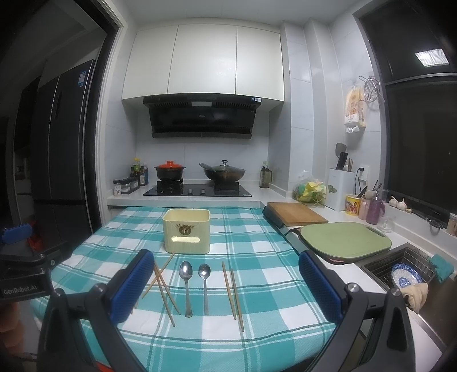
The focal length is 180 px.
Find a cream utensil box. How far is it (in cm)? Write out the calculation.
Pixel: (186, 227)
Edges: (163, 230), (209, 231)
Apparent size = √((209 − 163)² + (231 − 230)²) = 46 px
Physical size ≈ 15.5 cm
Depth = focal length × physical size ÷ apparent size = 180 × 15.5 ÷ 46 = 60.7 cm
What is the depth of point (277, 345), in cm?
23.8
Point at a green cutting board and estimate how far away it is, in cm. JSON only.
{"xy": [343, 242], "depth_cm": 50.6}
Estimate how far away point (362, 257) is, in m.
0.400
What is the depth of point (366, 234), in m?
0.545
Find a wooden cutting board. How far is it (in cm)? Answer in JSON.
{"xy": [292, 213], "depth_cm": 78.8}
